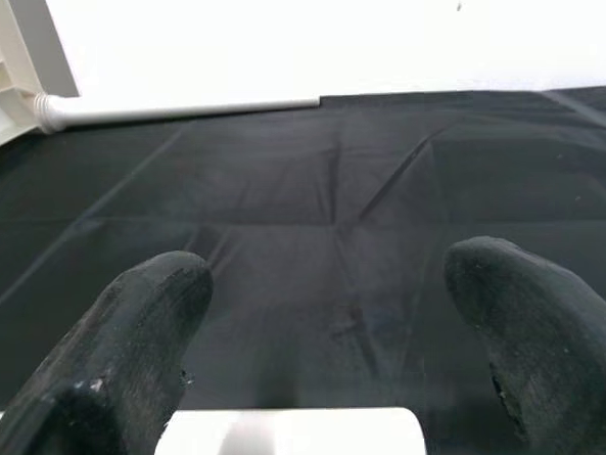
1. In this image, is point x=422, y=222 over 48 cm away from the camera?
Nope.
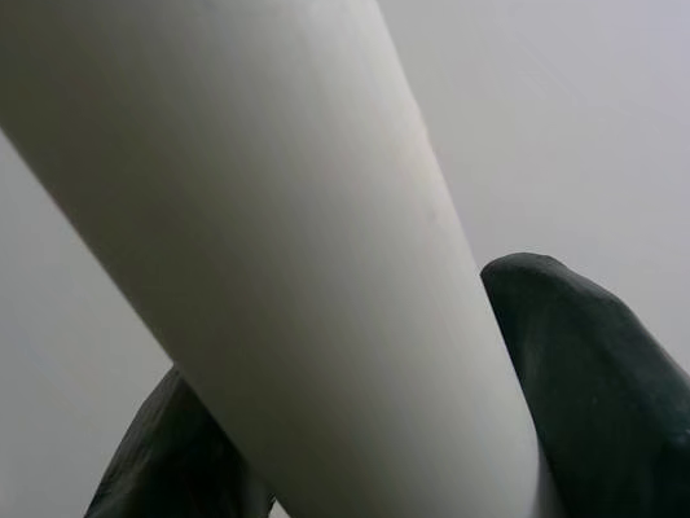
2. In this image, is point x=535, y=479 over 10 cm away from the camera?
Nope.
